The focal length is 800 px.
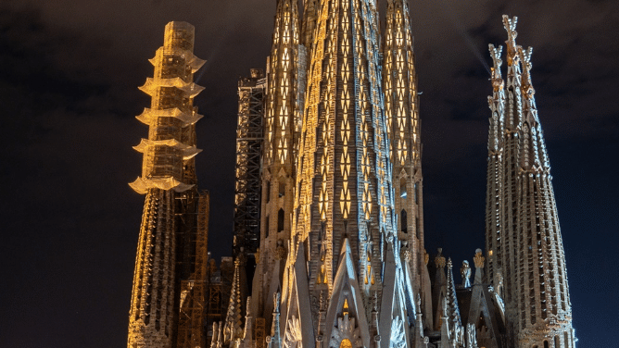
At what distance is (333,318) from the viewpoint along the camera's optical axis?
43.4 m

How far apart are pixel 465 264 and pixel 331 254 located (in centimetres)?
1727

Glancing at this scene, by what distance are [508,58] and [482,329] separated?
67.3ft

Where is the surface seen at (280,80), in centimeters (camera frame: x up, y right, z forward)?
(696, -214, 5900)

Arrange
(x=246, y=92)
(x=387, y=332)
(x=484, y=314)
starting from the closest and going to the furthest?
(x=387, y=332) < (x=484, y=314) < (x=246, y=92)

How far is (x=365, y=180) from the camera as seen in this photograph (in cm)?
4748

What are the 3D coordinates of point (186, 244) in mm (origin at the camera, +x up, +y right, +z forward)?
(-5261, -9101, 59994)

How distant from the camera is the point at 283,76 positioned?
194 ft

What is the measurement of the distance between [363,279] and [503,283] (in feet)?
42.2

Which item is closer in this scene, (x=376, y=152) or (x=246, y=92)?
(x=376, y=152)

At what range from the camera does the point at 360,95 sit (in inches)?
1933

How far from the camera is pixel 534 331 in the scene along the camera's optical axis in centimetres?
4767

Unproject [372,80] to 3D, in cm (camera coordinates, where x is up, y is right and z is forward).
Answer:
(585, 394, 4985)

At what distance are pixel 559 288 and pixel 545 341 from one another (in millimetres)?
3308

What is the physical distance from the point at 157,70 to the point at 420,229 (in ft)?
78.4

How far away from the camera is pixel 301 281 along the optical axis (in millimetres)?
44897

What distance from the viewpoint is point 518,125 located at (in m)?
54.0

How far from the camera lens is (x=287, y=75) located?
59.1m

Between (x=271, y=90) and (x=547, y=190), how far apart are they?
21197mm

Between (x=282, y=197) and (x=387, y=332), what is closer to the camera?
(x=387, y=332)

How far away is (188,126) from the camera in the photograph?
62787mm

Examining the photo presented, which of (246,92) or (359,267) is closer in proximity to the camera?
(359,267)

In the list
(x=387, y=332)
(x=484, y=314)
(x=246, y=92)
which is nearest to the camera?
(x=387, y=332)
